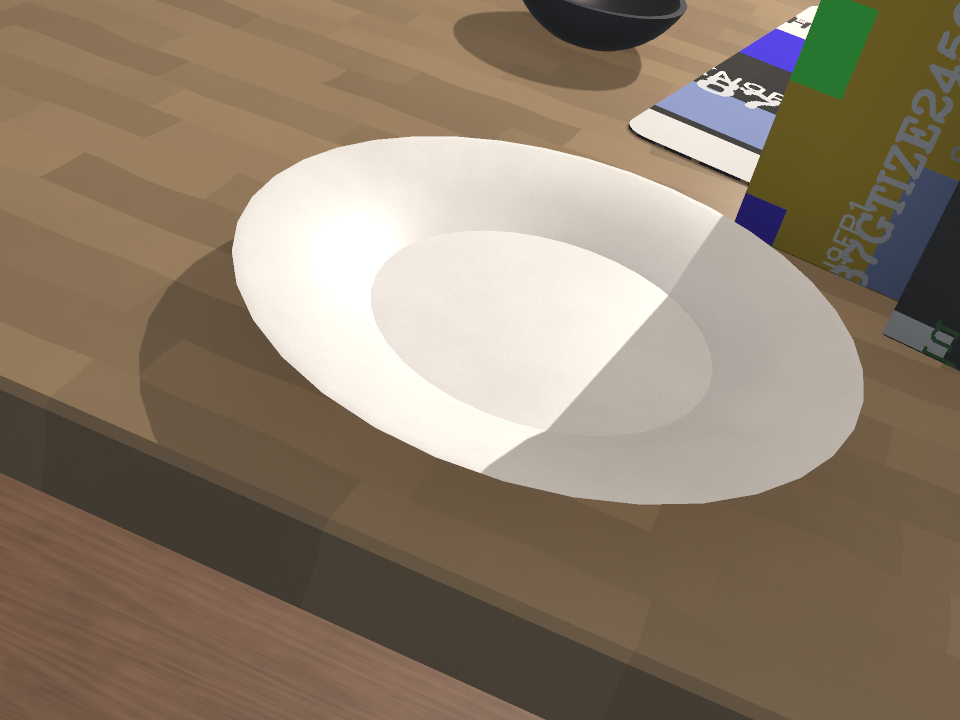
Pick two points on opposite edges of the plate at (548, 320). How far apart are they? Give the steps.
Physical size ≈ 16.1 cm
Opposite edges: (238, 221), (857, 419)
Size in the image = sqrt((857 - 238)^2 + (419 - 221)^2) = 650 px
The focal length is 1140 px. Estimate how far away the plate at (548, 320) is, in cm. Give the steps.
Depth = focal length * physical size / size in the image = 1140 * 16.1 / 650 = 28.2 cm
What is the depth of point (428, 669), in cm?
99.6
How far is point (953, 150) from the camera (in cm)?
33.8
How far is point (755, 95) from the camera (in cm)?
49.7
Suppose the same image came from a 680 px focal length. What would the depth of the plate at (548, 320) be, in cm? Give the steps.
Depth = focal length * physical size / size in the image = 680 * 16.1 / 650 = 16.8 cm
